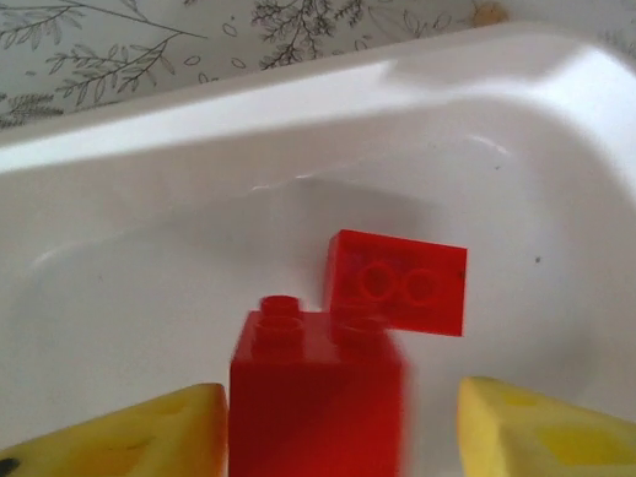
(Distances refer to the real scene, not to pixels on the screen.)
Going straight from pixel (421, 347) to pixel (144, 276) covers 0.107 m.
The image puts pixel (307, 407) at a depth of 0.075 m.
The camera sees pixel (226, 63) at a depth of 0.195 m.
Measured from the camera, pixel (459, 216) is 0.197 m away.
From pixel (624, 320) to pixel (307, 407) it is 0.165 m.
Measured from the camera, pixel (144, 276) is 0.172 m away.
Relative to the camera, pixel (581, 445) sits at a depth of 0.071 m.
